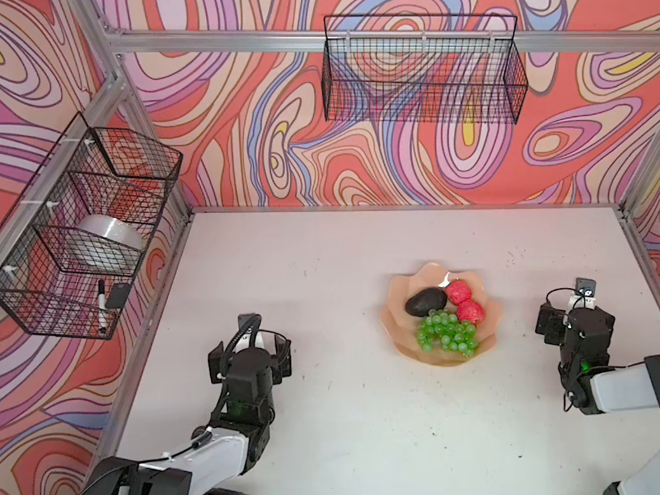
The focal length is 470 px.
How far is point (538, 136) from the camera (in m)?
1.133
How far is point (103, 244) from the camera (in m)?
0.713
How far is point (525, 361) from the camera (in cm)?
93.0
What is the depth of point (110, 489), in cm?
44.2
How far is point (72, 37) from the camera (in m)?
0.840
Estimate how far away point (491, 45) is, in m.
0.912
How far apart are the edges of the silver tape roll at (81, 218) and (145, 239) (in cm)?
10.6
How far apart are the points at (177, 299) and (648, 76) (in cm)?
117.2
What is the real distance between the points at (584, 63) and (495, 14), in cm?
22.8
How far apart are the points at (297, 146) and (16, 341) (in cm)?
68.2
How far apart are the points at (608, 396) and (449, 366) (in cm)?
31.4
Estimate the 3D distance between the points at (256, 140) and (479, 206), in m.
0.612
